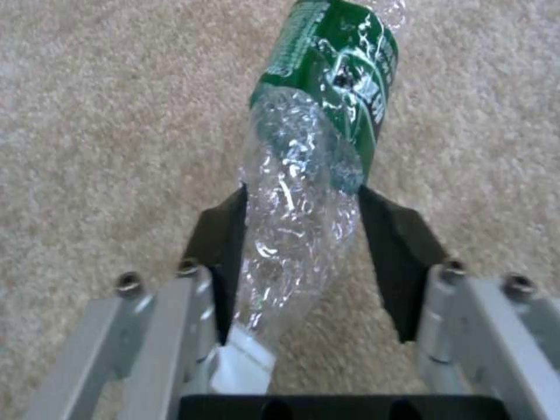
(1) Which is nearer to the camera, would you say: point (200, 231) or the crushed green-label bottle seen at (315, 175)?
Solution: Point (200, 231)
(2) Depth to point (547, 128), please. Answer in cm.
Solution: 18.3 centimeters
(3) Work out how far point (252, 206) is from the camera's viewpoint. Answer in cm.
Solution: 12.7 centimeters
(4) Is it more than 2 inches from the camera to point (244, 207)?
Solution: Yes
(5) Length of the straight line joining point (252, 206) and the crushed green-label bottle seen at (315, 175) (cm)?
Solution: 3.0 centimeters
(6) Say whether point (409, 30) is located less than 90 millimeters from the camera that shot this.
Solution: No
